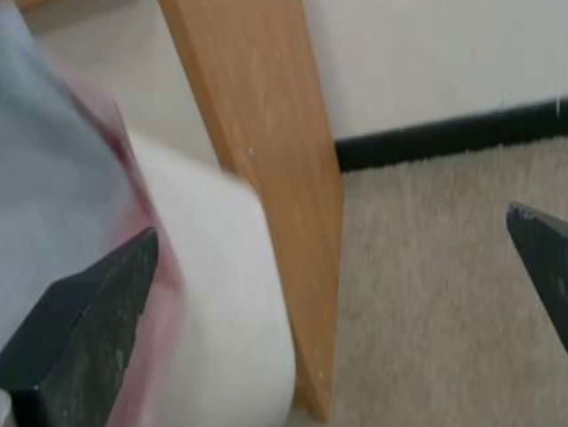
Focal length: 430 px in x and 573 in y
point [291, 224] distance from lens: 46.3 cm
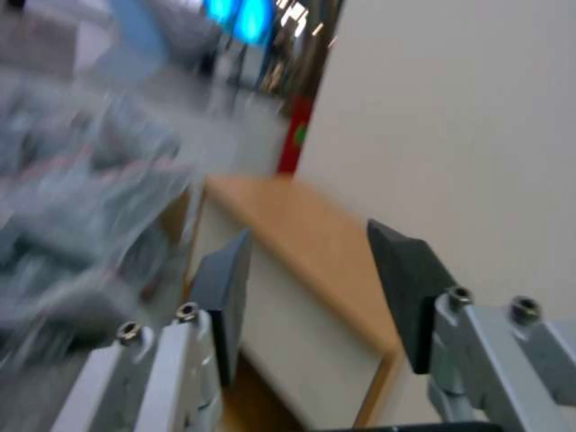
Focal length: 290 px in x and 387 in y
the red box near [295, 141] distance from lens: 102.6 cm
